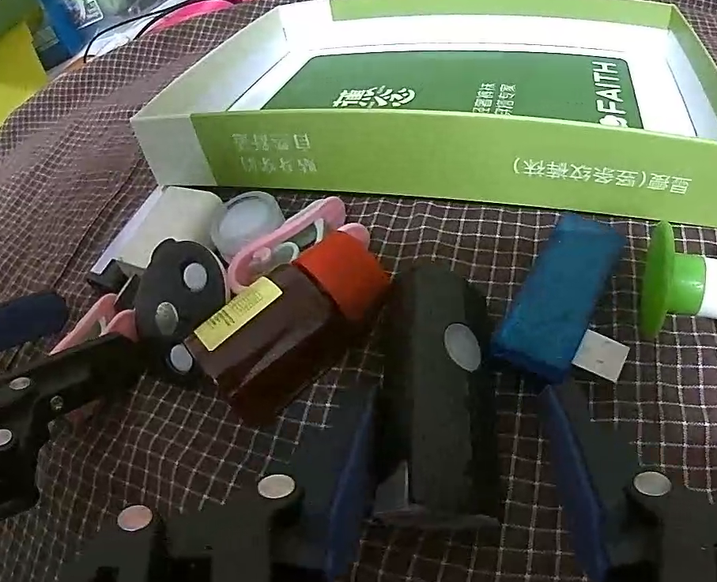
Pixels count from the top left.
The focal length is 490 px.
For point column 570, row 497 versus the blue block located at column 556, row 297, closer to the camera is point column 570, row 497.
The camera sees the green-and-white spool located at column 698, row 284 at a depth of 10.2cm.
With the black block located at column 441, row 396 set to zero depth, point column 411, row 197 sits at 6.7cm.
